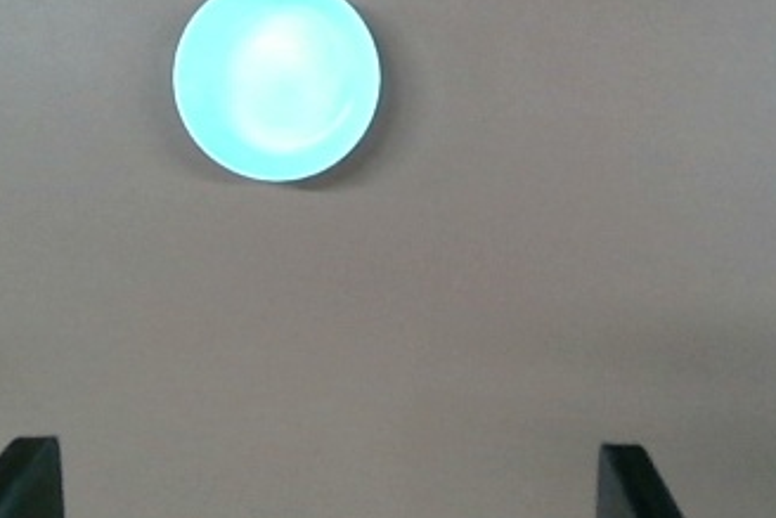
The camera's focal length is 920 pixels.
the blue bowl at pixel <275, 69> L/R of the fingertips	left
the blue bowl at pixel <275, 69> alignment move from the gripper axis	6.2 cm to the left / 5.1 cm up
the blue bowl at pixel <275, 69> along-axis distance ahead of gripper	41.4 cm
